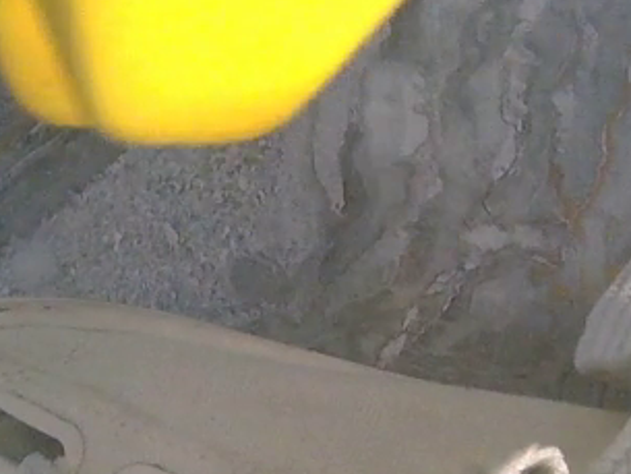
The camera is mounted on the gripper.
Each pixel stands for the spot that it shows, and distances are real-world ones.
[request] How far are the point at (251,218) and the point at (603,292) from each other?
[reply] 3.1 inches
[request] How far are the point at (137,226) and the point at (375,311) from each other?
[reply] 2.4 inches
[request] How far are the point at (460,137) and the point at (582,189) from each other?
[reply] 1.2 inches
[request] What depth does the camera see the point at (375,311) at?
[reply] 6.9 inches
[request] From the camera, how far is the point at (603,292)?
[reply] 6.6 inches
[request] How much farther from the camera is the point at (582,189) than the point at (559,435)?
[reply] 2.8 inches
